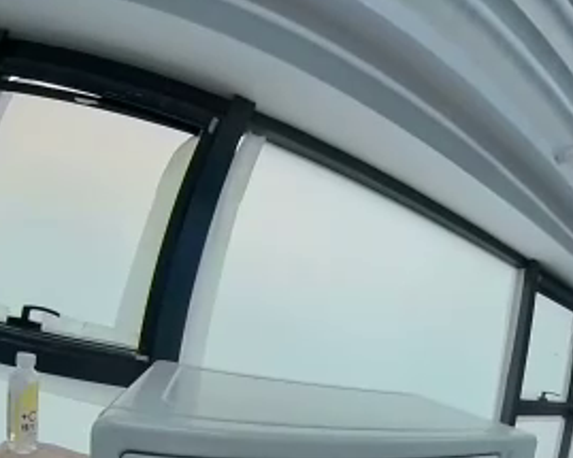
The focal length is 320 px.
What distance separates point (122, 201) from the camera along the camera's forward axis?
1057 millimetres

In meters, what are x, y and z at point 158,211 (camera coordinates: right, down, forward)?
(-0.396, -0.062, 1.065)

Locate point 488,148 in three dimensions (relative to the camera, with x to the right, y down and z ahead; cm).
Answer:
(75.1, -36.4, 111.8)

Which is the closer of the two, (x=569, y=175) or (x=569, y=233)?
(x=569, y=175)

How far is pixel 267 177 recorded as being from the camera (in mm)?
1194

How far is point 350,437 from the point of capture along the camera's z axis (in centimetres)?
19.4

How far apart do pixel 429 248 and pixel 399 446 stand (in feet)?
4.097

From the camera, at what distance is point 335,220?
1224 millimetres

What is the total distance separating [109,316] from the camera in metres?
0.979

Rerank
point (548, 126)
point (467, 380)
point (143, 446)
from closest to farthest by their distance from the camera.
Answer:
point (143, 446), point (548, 126), point (467, 380)

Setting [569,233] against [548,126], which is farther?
[569,233]

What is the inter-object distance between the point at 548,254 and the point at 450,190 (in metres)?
0.744

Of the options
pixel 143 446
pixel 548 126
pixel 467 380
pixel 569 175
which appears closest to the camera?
pixel 143 446

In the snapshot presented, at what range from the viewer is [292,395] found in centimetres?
32.3

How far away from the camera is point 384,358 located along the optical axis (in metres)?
1.134

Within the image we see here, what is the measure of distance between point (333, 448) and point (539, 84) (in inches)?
45.44

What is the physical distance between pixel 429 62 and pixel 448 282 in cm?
90.3

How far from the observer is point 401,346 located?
1168mm

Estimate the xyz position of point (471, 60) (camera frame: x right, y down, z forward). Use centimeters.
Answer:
(51.1, -55.5, 87.6)

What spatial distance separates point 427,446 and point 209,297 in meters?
0.915

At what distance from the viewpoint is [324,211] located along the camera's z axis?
4.010ft

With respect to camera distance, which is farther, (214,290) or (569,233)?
(569,233)

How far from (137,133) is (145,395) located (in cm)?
103.1
